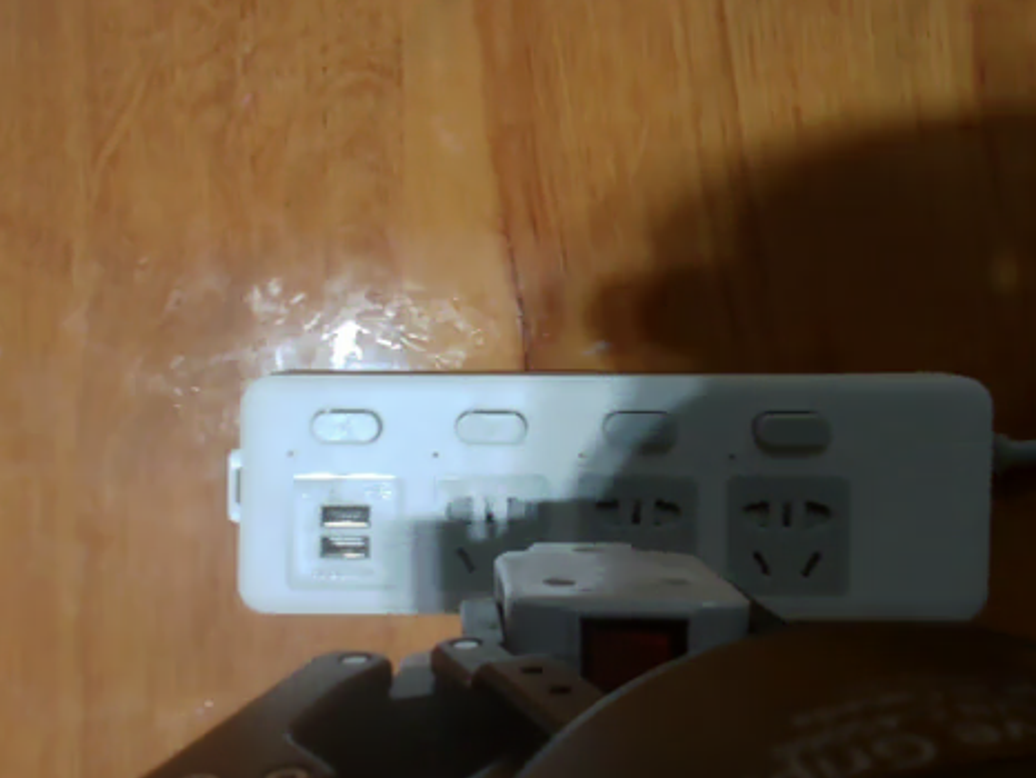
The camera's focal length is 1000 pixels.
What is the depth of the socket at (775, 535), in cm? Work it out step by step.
True span ~ 3.4 cm
Edge pixels: (728, 535), (848, 535)
Span in pixels = 848 - 728 = 120 px
Depth = focal length * true span / span in pixels = 1000 * 3.4 / 120 = 28.3 cm
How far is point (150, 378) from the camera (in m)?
0.323
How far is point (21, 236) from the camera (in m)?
0.324
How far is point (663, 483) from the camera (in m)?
0.286
